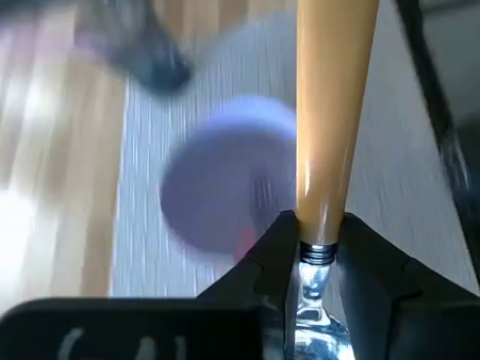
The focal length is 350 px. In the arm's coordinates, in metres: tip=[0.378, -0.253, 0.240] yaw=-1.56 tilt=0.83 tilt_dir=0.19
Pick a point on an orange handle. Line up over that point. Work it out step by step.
Orange handle: at (333, 93)
Going straight down, the gripper lands at: (323, 231)
Offset right in the picture ≈ 0.009 m
Offset up in the picture ≈ 0.022 m
Picture right, in the arm's axes = (cos(yaw), sin(yaw)) = (cos(-1.56), sin(-1.56)) = (0.011, -1.000)
Picture up, in the arm's axes = (-sin(yaw), cos(yaw)) = (1.000, 0.011)
Move = offset right · picture right + offset up · picture up = 0.009 · (0.011, -1.000) + 0.022 · (1.000, 0.011) = (0.022, -0.009) m
Target = tip + move = (0.378, -0.253) + (0.022, -0.009) = (0.400, -0.262) m
Length of the move = √(0.022² + (-0.009)²) = 0.024 m
Lined up already (within 0.02 m)? 0.024 ≥ 0.02, so no
